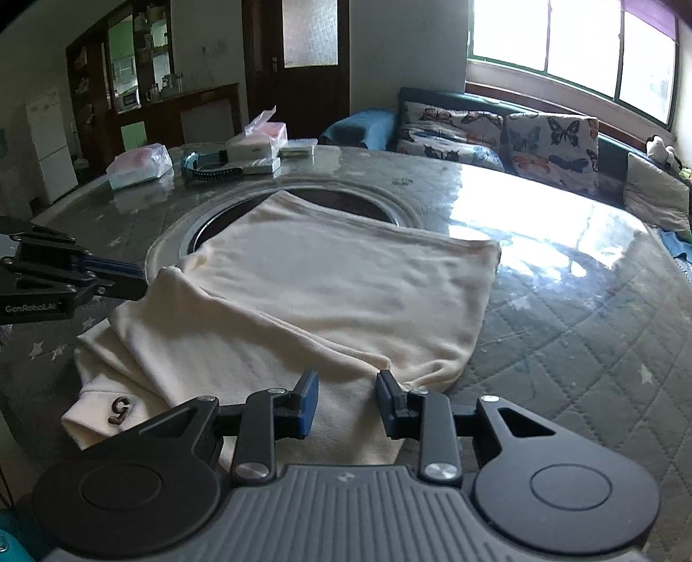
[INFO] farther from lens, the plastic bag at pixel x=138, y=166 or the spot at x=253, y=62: spot at x=253, y=62
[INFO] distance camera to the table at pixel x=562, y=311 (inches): 9.6
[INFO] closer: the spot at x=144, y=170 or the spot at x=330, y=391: spot at x=330, y=391
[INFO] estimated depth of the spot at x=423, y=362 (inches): 7.9
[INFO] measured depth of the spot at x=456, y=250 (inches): 11.8
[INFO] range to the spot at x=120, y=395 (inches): 6.6
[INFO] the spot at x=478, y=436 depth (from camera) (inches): 3.1
